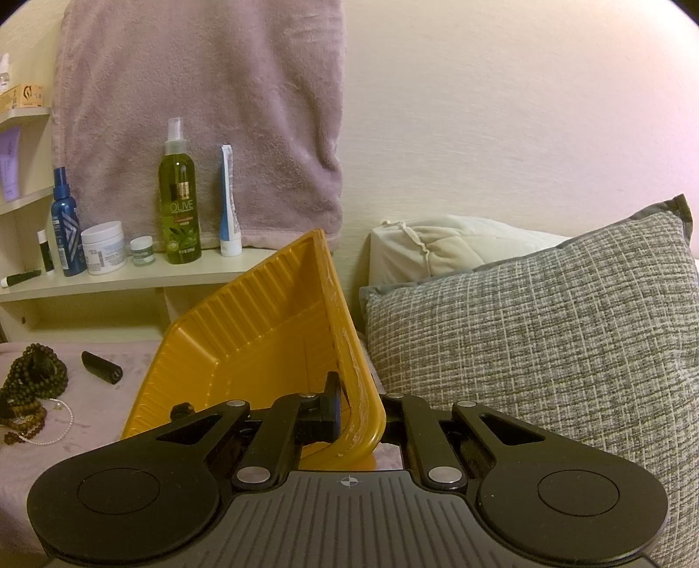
**Question:** Give a pixel on a grey pillow, and its distance along the optical axis in millimeters.
**Answer:** (546, 332), 229 millimeters

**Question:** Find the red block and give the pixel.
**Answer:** I don't see any red block in this image.

**Question:** Given 200 millimeters, is point (111, 112) nearer the camera than that? Reply YES or NO.
**Answer:** NO.

**Question:** what depth is the orange tray seen at (262, 332) at
Use a full sentence.
**Answer:** Measured from the camera, the orange tray seen at (262, 332) is 330 millimeters away.

**Question:** Give the pixel coordinates of a pink towel.
**Answer:** (201, 113)

